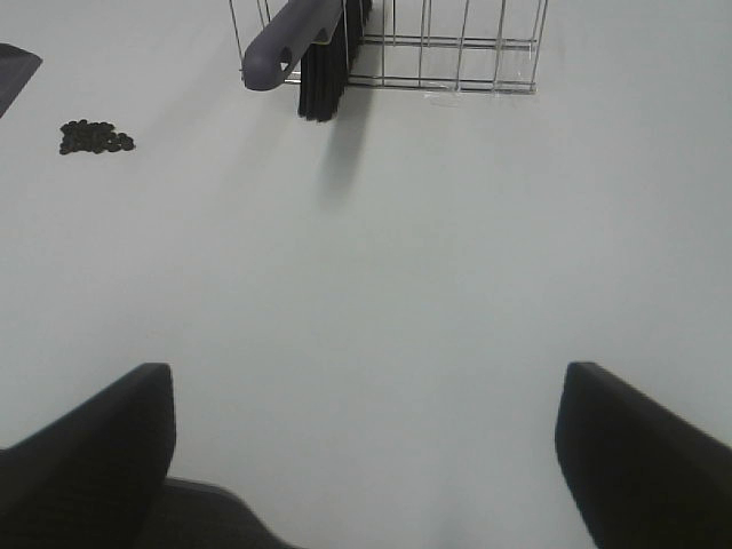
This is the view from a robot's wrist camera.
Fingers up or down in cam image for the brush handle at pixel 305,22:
Up.
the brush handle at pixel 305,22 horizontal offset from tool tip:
Left: 38 millimeters.
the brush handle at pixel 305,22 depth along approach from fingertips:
366 millimeters.
